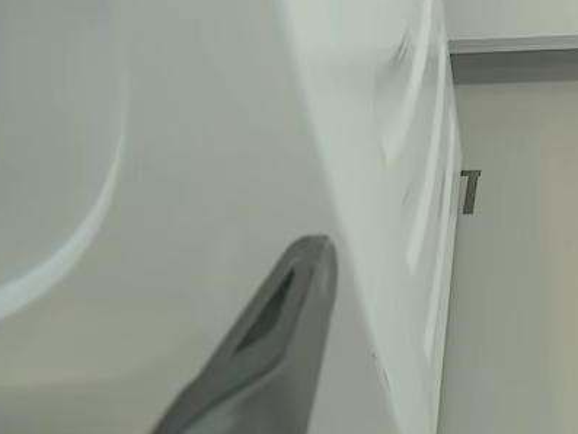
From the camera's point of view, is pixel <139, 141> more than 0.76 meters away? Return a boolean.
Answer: false
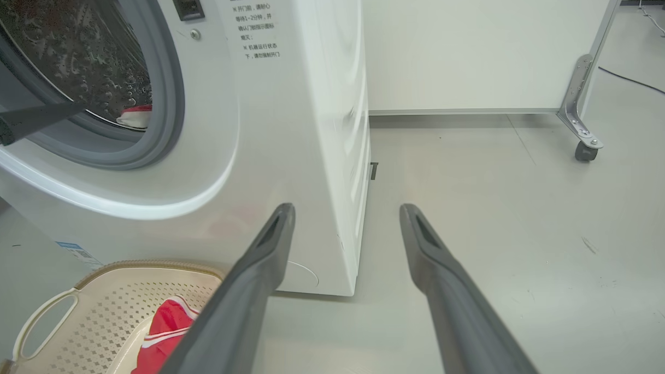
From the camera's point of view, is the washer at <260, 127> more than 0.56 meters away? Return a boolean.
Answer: false
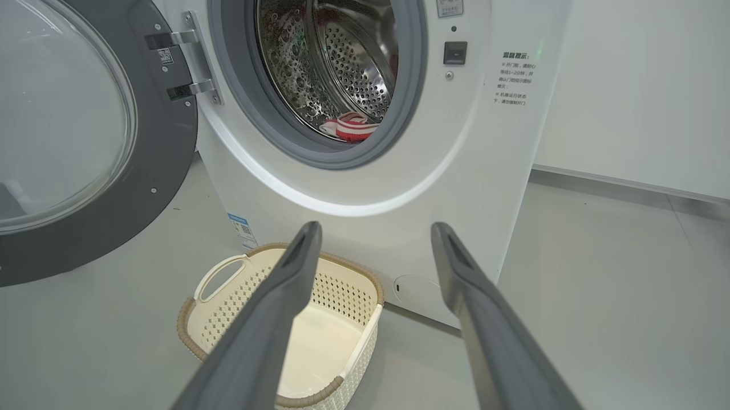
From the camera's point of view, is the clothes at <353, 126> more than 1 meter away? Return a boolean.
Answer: false
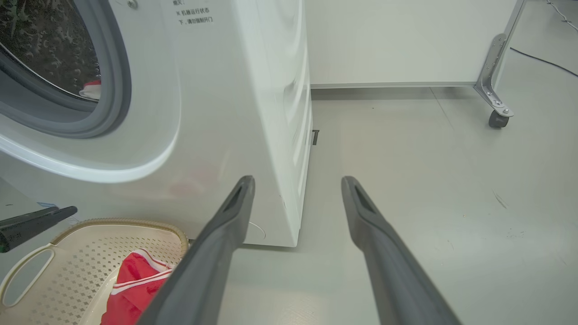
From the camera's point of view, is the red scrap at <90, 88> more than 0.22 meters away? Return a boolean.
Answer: true
